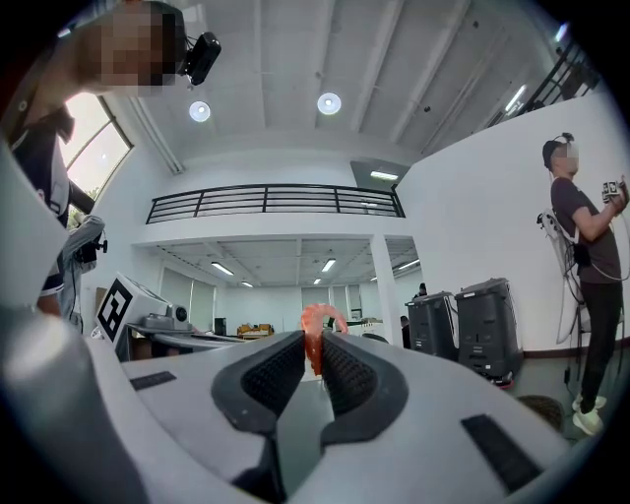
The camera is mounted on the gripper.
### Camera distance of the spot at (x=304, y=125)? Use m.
3.544 m

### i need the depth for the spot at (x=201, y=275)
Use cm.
459.0 cm

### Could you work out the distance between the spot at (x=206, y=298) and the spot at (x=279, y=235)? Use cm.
490.5 cm

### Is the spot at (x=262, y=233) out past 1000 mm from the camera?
Yes

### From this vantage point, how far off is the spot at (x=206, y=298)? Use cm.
497.8 cm

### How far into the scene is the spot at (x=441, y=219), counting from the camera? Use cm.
201.0 cm

